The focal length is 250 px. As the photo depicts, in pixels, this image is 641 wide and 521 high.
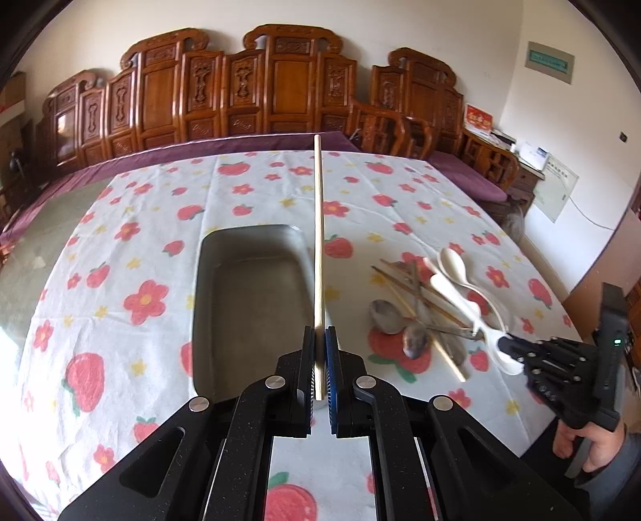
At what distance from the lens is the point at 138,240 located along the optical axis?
0.33 meters

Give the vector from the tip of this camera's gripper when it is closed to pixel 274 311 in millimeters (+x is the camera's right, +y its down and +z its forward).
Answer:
(-51, 9, 144)

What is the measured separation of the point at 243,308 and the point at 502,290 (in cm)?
42.0

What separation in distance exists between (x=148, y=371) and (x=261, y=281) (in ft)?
0.57

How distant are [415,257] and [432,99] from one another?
1.43m

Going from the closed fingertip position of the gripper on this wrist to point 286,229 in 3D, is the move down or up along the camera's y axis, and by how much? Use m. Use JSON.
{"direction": "up", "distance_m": 0.088}

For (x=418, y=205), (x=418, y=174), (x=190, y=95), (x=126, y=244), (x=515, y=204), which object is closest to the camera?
(x=126, y=244)

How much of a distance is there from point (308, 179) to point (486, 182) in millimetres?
1076

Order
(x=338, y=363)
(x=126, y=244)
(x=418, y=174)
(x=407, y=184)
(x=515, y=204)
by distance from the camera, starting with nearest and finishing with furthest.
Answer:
(x=338, y=363)
(x=126, y=244)
(x=407, y=184)
(x=418, y=174)
(x=515, y=204)

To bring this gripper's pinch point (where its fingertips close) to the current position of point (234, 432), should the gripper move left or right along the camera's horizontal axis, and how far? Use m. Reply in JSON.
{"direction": "left", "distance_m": 0.023}

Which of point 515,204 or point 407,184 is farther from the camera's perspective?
point 515,204

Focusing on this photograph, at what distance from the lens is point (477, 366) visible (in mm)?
247

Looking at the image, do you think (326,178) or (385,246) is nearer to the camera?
(385,246)

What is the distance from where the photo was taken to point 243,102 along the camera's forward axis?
38.70 inches

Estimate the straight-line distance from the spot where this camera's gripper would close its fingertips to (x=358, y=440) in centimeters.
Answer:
13.7

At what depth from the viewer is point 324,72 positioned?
0.98 m

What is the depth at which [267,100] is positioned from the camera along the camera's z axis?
1010 mm

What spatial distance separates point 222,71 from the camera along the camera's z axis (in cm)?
85.4

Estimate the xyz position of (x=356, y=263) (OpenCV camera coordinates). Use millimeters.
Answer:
(51, -13, 346)

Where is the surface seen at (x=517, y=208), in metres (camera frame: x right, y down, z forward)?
(1.443, -0.471, 1.324)

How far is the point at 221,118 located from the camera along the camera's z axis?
3.271 feet

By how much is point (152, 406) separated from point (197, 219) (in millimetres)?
304

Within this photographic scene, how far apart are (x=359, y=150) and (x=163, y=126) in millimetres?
1019

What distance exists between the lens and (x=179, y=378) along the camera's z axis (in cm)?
20.3

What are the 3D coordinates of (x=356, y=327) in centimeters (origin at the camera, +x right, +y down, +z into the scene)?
(4.2, 6.3, 27.5)

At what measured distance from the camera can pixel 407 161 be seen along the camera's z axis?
2.329 ft

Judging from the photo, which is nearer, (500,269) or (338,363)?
(338,363)
